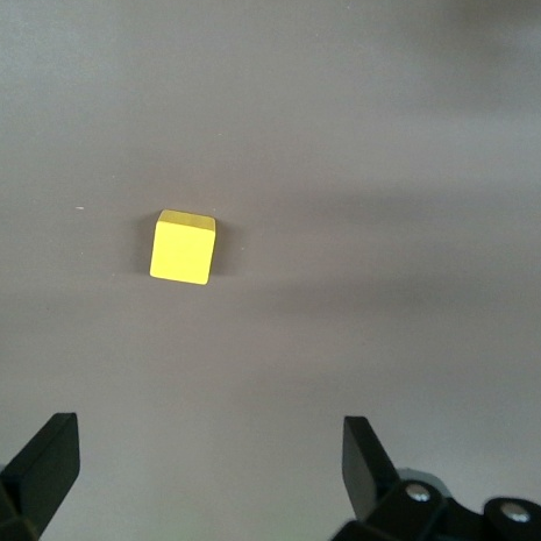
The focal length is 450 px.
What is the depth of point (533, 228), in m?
0.443
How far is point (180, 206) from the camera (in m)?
0.412
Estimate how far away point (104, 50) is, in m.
0.366
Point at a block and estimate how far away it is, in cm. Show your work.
Location: (184, 247)
Edges: (153, 242), (214, 252)
Apparent span = sqrt((214 - 153)^2 + (252 - 242)^2) = 62 px
True span: about 5.1 cm
Depth = focal length * true span / apparent span = 450 * 5.1 / 62 = 37.0 cm
